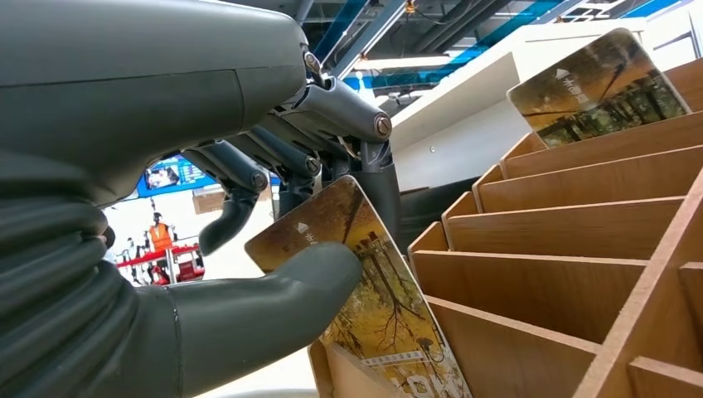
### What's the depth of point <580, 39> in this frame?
Close to 37.9 cm.

